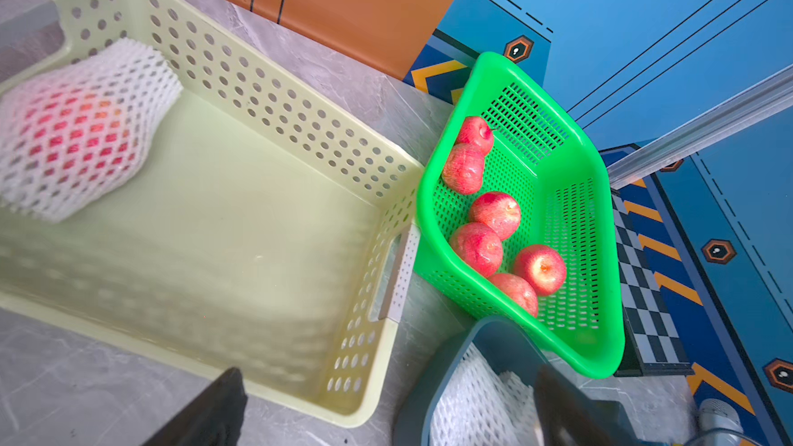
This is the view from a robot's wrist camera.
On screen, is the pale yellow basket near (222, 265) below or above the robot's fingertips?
The pale yellow basket near (222, 265) appears above the robot's fingertips in the 2D image.

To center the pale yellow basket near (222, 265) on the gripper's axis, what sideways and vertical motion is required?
Go 138mm left and 61mm down.

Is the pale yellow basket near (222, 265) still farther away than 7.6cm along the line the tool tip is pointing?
Yes

